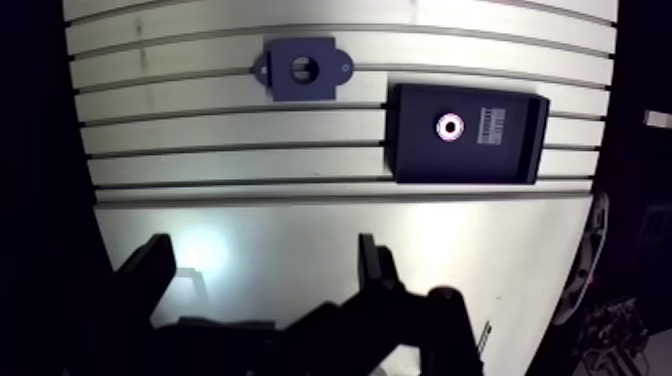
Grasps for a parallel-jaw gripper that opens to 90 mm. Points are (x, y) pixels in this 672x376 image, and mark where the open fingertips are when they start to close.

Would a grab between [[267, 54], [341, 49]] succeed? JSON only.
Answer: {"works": true}

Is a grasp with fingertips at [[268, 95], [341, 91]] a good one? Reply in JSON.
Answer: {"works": true}

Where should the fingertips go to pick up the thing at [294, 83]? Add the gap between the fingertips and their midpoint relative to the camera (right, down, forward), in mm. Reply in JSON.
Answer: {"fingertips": [[267, 70], [342, 68]], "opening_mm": 90, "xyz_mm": [-33, -155, 441]}

